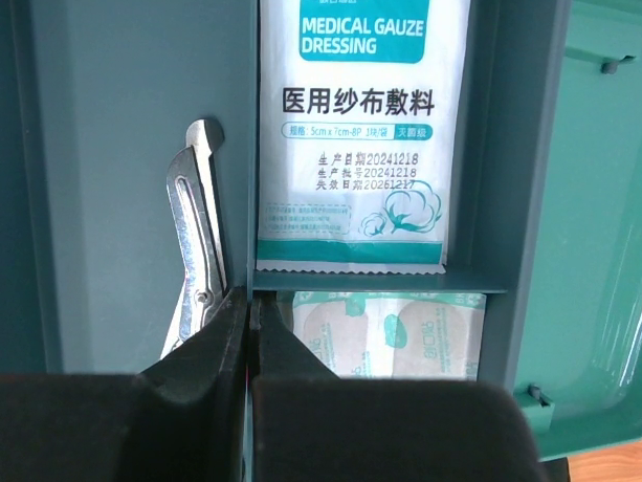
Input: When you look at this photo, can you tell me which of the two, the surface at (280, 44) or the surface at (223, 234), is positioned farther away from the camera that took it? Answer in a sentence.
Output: My answer is the surface at (223, 234).
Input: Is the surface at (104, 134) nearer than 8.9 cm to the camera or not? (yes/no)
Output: no
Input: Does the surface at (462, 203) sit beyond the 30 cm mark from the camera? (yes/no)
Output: no
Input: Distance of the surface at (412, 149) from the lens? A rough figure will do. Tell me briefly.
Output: 14 cm from the camera.
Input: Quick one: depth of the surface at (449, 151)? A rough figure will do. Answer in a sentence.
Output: I'd estimate 14 cm.
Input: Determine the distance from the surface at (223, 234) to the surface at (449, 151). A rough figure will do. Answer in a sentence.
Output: I get 7 cm.
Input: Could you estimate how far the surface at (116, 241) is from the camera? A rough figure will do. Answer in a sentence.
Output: I'd estimate 14 cm.
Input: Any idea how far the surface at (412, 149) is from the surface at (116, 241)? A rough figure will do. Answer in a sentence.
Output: I get 10 cm.
